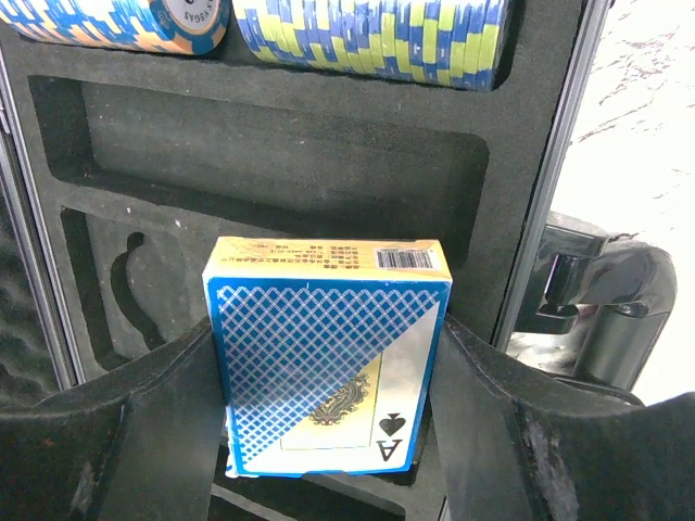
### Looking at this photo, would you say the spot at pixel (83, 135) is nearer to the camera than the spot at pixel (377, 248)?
No.

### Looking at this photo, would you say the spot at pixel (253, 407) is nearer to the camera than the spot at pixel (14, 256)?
Yes.

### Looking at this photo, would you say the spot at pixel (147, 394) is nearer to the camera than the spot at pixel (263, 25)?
Yes.

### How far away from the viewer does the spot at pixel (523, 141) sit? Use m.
0.110

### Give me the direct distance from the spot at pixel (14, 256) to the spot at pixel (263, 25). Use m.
0.189

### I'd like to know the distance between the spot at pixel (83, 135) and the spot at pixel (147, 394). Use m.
0.157

